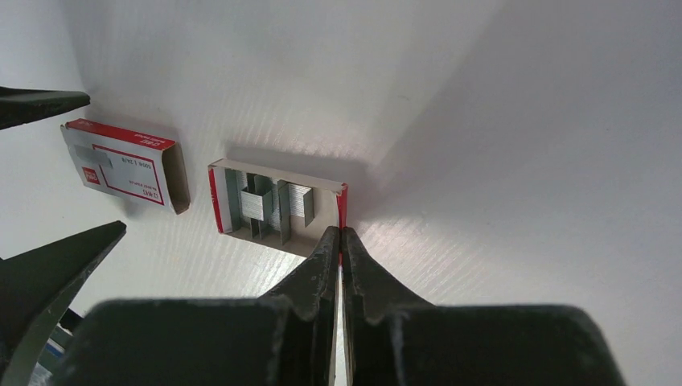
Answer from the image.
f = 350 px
1. longest dimension the sleeve
[inches]
around 2.7 inches
2. the depth at the sleeve? [inches]
around 6.9 inches
3. What's the depth to the open cardboard tray? [inches]
around 6.5 inches
